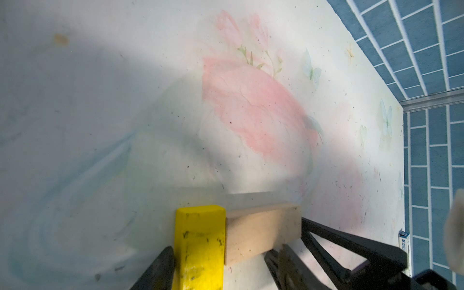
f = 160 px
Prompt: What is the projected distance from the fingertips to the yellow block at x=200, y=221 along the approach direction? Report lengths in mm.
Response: 6 millimetres

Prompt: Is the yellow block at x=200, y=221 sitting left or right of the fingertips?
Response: left

